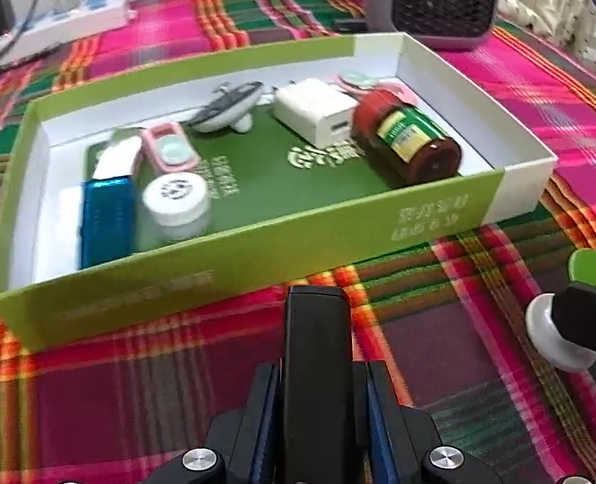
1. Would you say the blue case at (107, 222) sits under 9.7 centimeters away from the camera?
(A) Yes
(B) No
B
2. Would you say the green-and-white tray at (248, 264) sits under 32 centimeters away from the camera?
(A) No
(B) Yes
B
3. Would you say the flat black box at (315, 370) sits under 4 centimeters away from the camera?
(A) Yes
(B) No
B
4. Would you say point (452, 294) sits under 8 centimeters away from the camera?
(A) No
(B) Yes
A
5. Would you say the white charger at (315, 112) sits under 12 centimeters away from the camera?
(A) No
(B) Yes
A
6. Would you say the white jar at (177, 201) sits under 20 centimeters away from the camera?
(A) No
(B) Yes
B
